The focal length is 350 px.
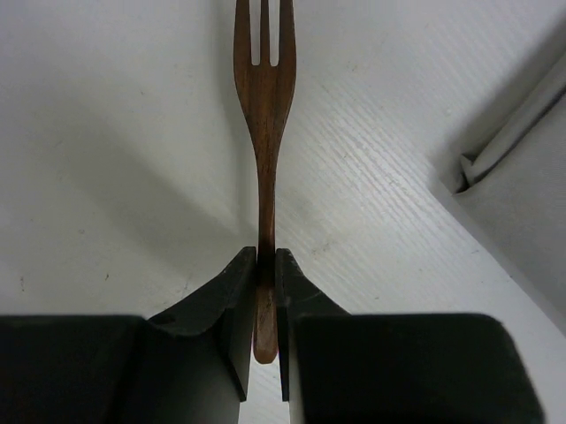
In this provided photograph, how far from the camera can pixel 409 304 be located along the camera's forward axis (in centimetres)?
18.5

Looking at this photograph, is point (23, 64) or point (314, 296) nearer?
point (314, 296)

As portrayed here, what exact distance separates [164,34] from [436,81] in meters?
0.12

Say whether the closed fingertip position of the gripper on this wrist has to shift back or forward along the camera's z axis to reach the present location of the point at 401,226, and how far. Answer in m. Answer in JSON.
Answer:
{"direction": "forward", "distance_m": 0.024}

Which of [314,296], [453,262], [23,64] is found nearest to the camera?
[314,296]

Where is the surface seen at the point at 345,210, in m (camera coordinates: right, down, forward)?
(0.029, -0.003, 0.167)

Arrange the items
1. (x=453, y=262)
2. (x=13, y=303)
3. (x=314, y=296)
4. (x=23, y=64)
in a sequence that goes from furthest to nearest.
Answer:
(x=453, y=262)
(x=13, y=303)
(x=23, y=64)
(x=314, y=296)

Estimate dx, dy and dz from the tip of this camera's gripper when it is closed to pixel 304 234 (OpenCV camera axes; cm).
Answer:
(1.5, -0.8, 1.7)

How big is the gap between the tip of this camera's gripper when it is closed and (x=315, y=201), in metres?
0.03

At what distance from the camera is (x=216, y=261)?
0.16m

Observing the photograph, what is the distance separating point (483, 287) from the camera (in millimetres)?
189

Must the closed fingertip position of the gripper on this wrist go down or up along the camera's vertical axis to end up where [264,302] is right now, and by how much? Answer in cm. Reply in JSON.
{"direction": "down", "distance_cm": 2.1}

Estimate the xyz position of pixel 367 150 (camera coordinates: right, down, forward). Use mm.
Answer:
(38, -31, 161)

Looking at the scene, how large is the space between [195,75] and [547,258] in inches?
7.89

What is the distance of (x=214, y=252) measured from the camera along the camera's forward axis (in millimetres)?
162

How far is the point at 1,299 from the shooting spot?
0.500ft

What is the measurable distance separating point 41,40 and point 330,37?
115 millimetres

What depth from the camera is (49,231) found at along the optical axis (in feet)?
0.49

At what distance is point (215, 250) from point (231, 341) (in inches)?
3.73

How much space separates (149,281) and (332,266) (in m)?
0.09

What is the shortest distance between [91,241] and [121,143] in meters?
0.05

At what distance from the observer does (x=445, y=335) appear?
3.3 cm

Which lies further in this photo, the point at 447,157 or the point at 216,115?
the point at 447,157

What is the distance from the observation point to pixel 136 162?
0.484ft

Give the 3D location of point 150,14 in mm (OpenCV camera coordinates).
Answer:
(-53, -80, 135)

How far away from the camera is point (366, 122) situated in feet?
0.52

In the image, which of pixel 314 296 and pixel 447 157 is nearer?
pixel 314 296
